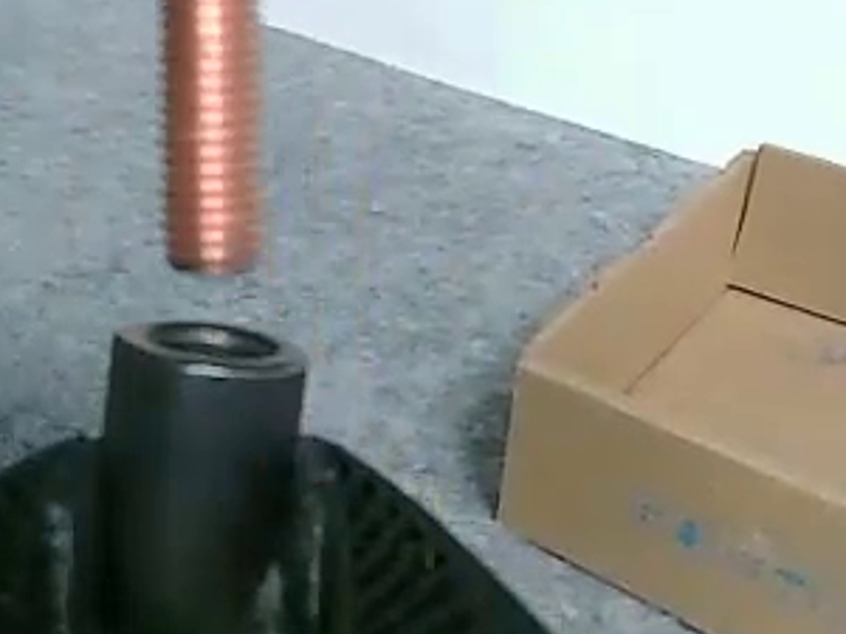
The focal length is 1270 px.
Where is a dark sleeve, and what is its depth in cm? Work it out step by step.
Pixel: (187, 429)
Edges: (69, 529), (320, 529)
Apparent span = 320 − 69 = 251 px
Actual span ≈ 2.4 cm
Depth = focal length × actual span ÷ apparent span = 1270 × 2.4 ÷ 251 = 12.1 cm
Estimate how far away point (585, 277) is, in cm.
40.6
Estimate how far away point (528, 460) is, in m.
0.29
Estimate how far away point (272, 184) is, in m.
0.46
